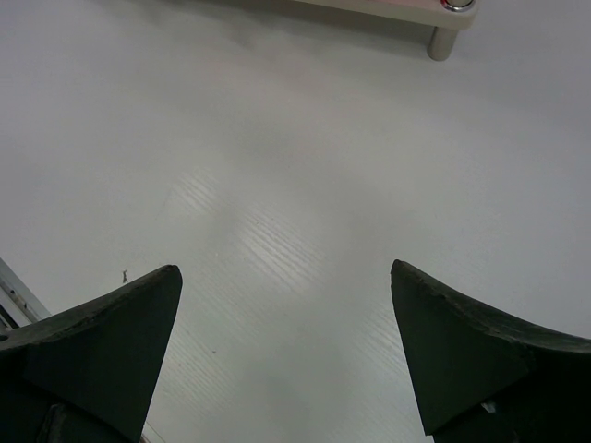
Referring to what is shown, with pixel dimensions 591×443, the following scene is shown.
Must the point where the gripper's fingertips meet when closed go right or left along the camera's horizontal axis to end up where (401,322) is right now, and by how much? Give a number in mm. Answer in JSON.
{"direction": "right", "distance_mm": 43}

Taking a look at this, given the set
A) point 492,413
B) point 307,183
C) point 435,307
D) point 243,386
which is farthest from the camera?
point 307,183

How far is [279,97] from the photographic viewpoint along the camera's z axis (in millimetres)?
398

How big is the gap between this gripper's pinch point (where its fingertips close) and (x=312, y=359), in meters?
0.185

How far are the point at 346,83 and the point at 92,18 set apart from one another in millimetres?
346

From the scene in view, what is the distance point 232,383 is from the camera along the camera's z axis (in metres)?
0.306

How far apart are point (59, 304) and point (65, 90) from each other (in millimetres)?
256

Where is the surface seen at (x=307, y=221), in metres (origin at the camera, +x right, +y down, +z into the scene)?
(0.010, -0.002, 0.348)

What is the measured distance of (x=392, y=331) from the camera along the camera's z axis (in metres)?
0.308

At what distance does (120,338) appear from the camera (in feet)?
0.322

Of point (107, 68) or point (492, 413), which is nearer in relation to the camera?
point (492, 413)

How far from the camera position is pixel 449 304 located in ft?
0.315

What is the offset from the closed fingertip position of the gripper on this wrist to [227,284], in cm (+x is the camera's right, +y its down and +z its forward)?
(-5.9, 3.6, 18.6)

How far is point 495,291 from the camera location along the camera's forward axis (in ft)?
1.018

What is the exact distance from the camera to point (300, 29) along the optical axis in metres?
0.427

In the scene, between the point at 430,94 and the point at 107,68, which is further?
the point at 107,68

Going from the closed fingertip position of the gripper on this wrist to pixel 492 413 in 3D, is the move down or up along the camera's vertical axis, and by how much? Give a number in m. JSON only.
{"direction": "down", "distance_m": 0.019}

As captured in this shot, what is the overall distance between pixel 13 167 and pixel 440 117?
0.465 metres

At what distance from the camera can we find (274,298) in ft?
1.071

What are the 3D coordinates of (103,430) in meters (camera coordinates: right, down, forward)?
(-0.048, 0.052, 0.090)

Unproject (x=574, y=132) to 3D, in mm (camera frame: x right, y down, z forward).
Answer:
(270, -89, 351)

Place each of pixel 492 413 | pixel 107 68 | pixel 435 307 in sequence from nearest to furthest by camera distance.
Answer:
pixel 492 413 → pixel 435 307 → pixel 107 68

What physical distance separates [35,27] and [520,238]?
0.623 meters

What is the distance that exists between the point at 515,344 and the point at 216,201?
0.324m

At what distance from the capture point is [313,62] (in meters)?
0.409

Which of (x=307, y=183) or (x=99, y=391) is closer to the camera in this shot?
(x=99, y=391)

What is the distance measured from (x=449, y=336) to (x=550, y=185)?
320mm
